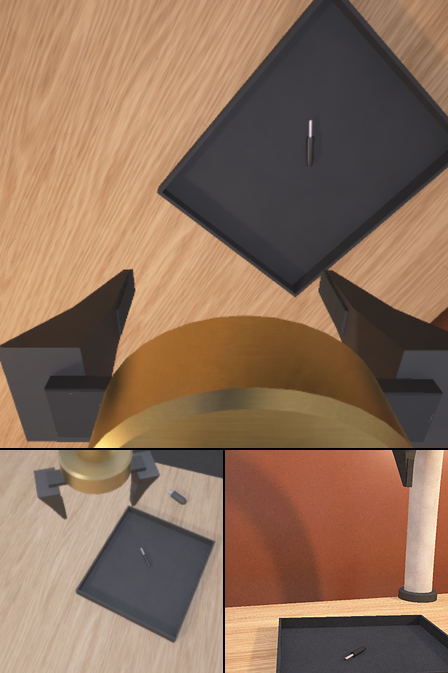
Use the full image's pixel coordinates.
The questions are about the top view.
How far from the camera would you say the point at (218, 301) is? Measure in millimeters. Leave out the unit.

469

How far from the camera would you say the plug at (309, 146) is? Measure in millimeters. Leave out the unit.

377

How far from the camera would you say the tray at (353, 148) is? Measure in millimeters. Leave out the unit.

390

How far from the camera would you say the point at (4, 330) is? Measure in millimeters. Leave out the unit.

466

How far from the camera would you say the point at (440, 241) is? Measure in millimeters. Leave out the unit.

453

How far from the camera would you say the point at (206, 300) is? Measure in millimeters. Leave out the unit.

467

